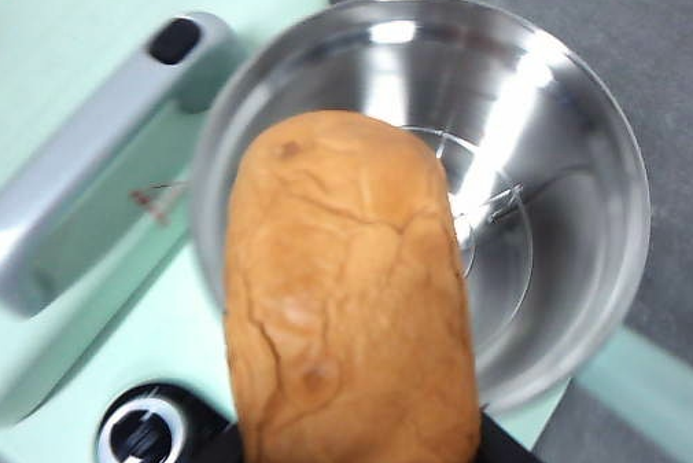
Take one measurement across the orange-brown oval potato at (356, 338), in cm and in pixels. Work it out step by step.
True size: about 4.1 cm
Endpoints: (227, 353), (469, 325)
Size in the image = sqrt((469 - 227)^2 + (353 - 325)^2) = 244 px
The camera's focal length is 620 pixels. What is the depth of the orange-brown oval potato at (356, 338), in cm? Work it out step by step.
Distance = focal length * true size / size in the image = 620 * 4.1 / 244 = 10.4 cm
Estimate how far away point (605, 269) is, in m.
0.213
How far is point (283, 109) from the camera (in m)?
0.228
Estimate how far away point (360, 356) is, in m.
0.094
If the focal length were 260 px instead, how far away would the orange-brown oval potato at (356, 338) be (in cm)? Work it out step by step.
Distance = focal length * true size / size in the image = 260 * 4.1 / 244 = 4.4 cm
